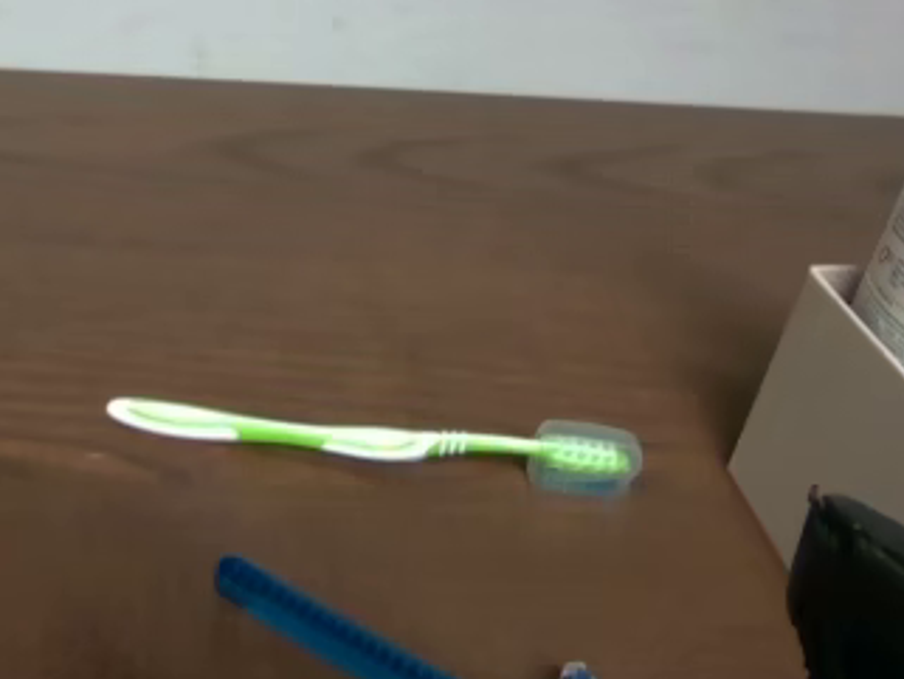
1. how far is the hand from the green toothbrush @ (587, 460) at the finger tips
Around 24 cm
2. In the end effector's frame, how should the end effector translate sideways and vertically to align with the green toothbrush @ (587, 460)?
Right: 9 cm / down: 14 cm
